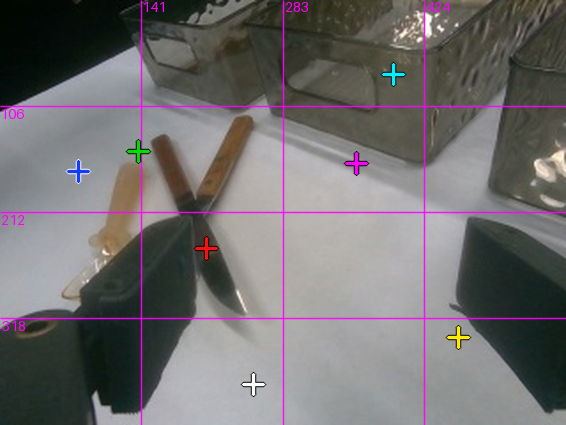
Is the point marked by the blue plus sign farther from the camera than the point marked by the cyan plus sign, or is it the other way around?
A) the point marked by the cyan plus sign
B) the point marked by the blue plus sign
B

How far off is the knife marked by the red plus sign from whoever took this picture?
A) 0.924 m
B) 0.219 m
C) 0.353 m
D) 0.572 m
B

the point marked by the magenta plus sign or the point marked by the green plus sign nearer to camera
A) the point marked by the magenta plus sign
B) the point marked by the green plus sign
A

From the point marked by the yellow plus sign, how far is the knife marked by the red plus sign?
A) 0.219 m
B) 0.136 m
B

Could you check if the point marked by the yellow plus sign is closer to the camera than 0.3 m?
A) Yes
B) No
A

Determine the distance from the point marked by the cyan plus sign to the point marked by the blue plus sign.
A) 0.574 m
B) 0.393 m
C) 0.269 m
C

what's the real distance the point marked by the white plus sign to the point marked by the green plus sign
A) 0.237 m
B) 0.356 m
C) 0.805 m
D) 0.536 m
A

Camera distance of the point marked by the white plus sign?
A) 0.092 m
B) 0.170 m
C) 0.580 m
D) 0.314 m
B

